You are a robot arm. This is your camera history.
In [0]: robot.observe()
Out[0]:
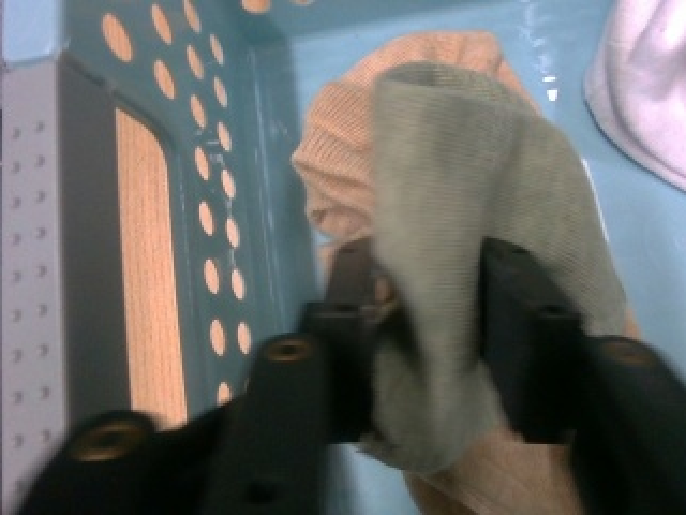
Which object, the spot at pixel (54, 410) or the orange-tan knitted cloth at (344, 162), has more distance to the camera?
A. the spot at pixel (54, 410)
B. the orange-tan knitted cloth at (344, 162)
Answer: B.
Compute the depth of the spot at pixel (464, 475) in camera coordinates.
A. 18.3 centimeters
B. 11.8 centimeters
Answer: B.
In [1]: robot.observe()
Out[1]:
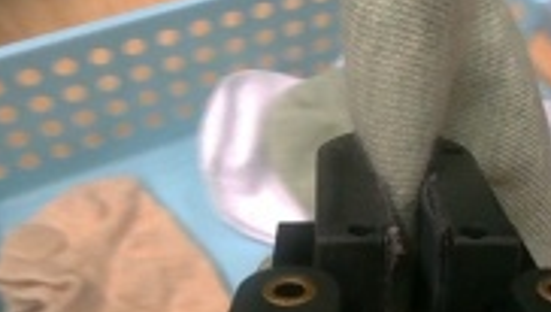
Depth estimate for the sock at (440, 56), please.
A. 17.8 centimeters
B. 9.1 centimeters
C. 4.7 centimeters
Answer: B.
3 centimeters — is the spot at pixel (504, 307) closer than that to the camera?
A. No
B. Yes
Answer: A.
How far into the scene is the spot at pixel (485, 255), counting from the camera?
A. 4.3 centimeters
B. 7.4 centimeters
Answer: B.
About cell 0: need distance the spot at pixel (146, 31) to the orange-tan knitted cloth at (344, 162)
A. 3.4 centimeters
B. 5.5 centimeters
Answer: B.
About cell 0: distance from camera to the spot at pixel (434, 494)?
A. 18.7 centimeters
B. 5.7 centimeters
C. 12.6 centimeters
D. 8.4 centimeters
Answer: C.
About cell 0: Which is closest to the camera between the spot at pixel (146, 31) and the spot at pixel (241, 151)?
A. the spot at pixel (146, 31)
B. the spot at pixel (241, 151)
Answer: A.
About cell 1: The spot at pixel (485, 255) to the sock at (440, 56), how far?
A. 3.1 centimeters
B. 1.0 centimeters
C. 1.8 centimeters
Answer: A.
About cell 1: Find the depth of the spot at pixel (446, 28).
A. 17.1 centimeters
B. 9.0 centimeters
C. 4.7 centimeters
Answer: B.
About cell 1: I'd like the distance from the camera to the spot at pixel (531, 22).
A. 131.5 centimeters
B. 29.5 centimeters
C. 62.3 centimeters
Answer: B.
